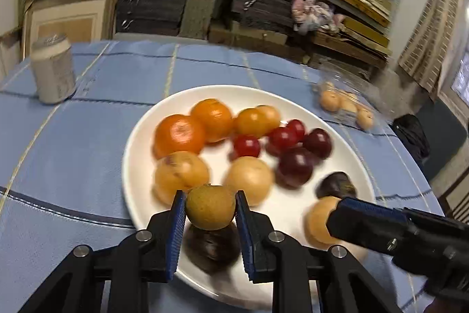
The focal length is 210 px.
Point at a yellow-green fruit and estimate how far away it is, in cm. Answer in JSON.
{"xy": [210, 206], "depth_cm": 10.6}
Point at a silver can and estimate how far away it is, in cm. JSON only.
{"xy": [54, 72], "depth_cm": 20.8}
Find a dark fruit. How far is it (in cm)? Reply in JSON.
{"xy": [211, 247], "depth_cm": 11.7}
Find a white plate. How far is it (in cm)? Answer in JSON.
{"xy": [141, 129], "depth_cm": 18.4}
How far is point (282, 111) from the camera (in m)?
0.275
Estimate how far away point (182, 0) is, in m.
0.968
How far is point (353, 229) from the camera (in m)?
0.082
